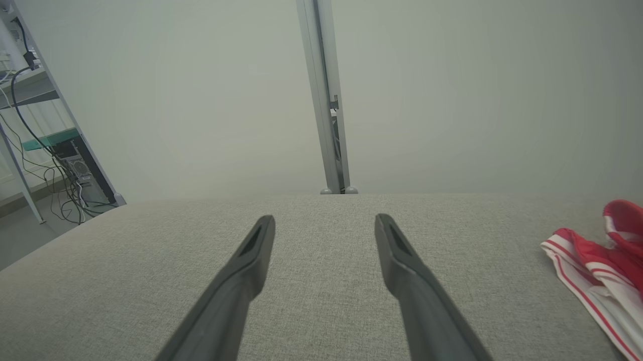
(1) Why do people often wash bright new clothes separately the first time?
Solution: The dye may run onto other clothes.
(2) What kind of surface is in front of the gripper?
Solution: It is a plain, light grey surface with a fine, fabric-like texture.
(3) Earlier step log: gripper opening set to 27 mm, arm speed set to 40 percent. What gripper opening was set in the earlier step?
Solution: 27 mm
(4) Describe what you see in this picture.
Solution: Two dark gripper fingers reach over a plain grey surface, with red and white fabric on the right, pale panels behind and a tangle of cables at the far left.
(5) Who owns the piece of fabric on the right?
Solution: Can't tell from the photo.
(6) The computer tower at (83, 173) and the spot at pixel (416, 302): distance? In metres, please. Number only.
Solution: 1.767
